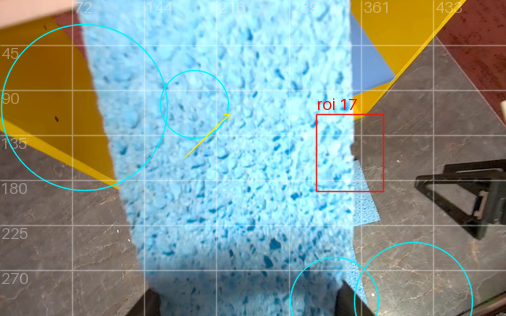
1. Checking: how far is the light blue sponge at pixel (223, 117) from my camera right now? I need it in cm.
7.1 cm
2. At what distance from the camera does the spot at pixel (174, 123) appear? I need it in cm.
7.1 cm
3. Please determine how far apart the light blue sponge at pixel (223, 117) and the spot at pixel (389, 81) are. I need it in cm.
45.9 cm
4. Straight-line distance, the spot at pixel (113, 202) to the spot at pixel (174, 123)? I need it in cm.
50.9 cm
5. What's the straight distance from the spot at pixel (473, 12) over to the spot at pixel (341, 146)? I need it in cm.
81.3 cm
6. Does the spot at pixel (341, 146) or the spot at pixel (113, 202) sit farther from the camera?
the spot at pixel (113, 202)
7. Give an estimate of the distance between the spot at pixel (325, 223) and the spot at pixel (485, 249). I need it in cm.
60.4 cm
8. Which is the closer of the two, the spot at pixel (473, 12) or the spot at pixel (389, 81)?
the spot at pixel (389, 81)
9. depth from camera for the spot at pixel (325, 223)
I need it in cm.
8.2 cm
